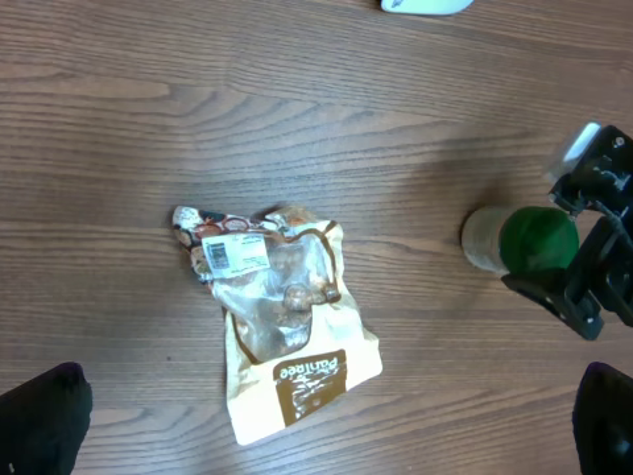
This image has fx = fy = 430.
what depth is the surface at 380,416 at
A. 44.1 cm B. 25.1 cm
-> A
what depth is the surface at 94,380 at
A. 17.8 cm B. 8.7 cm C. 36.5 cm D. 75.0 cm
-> C
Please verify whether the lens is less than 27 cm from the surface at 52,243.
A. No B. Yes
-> A
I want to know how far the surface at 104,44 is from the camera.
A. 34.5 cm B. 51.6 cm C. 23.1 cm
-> A
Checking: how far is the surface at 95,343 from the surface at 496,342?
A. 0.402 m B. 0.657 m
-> A
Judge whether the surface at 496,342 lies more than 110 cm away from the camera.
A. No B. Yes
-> A
